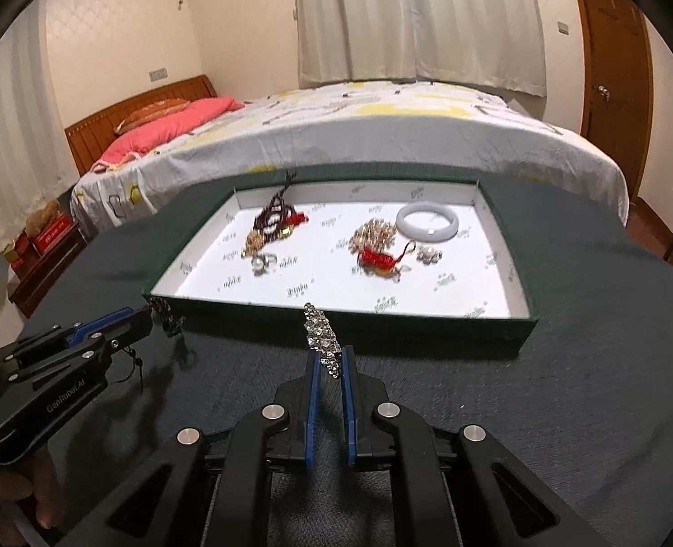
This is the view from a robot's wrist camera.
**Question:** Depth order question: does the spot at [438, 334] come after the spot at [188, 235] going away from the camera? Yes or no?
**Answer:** No.

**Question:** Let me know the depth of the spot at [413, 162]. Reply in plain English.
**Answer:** It's 46.9 centimetres away.

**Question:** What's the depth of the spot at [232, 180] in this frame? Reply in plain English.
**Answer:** Maybe 54.4 centimetres.

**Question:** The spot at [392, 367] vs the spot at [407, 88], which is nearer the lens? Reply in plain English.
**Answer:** The spot at [392, 367].

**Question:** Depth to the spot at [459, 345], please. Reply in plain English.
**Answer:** The spot at [459, 345] sits about 17.6 centimetres away.

